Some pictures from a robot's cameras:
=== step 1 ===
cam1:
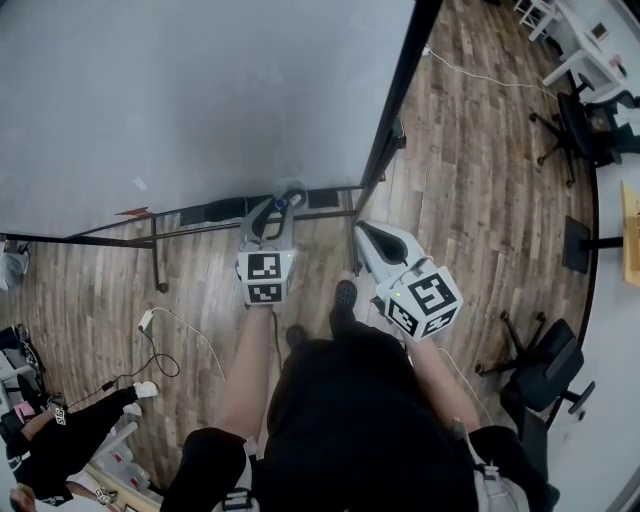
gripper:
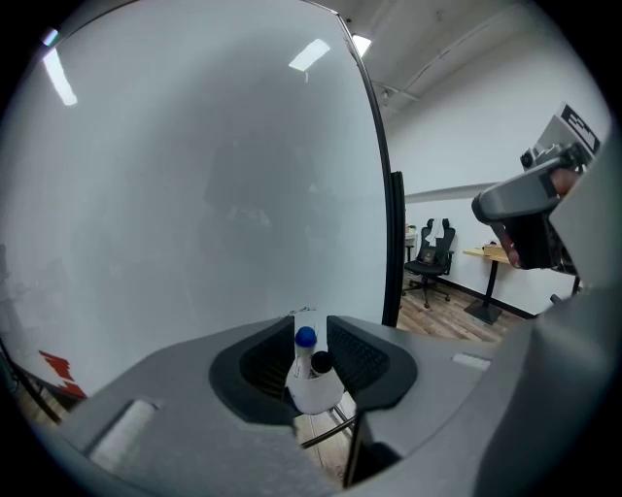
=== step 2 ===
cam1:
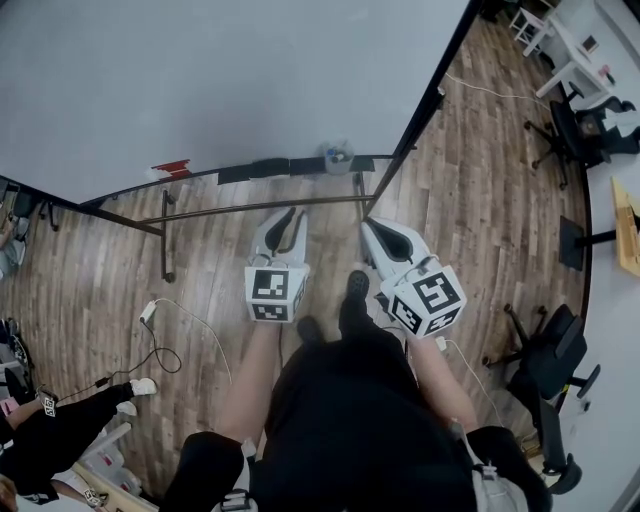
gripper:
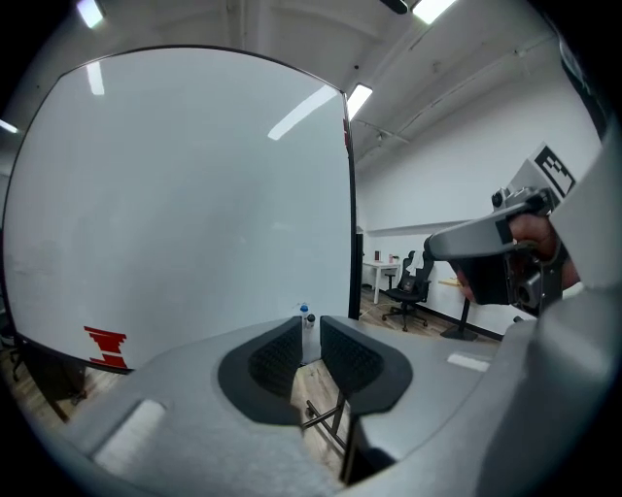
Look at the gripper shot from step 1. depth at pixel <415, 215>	2.44 m
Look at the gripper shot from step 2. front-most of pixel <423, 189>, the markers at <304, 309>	the markers at <304, 309>
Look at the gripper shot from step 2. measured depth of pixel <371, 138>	2.54 m
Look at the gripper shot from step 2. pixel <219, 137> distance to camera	0.24 m
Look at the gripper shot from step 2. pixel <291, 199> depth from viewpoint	0.33 m
